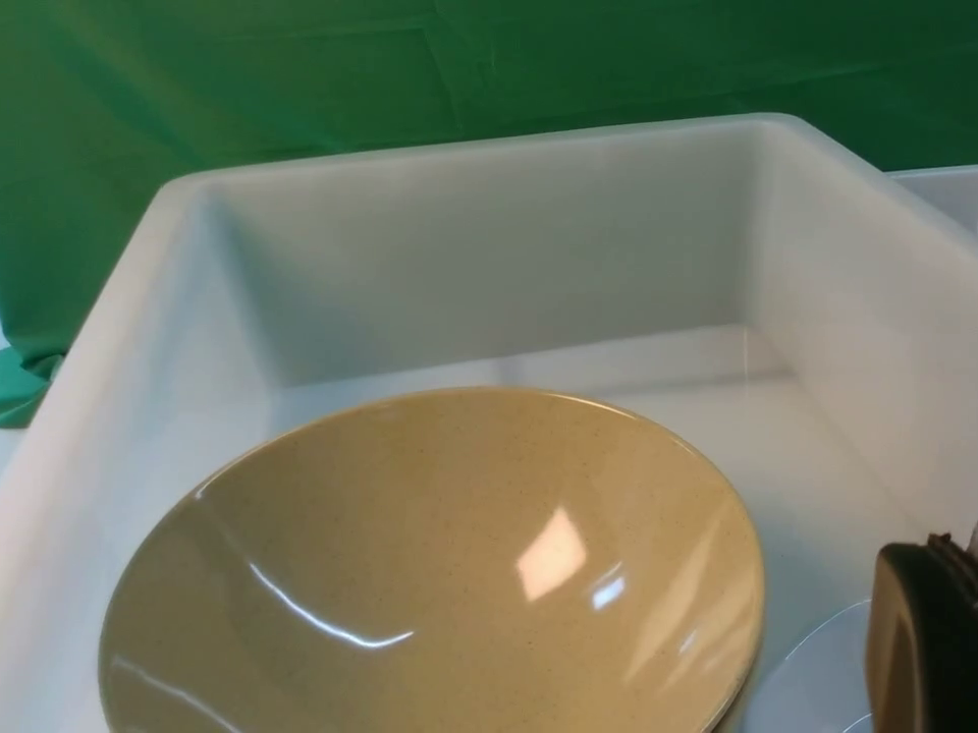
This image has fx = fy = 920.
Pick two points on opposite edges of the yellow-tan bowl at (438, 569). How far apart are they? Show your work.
Real span: about 22.8 cm
Edge pixels: (131, 560), (761, 560)
Span in pixels = 761 - 131 = 630 px
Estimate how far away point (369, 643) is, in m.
0.390
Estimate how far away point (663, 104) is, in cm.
64.0
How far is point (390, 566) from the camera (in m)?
0.407
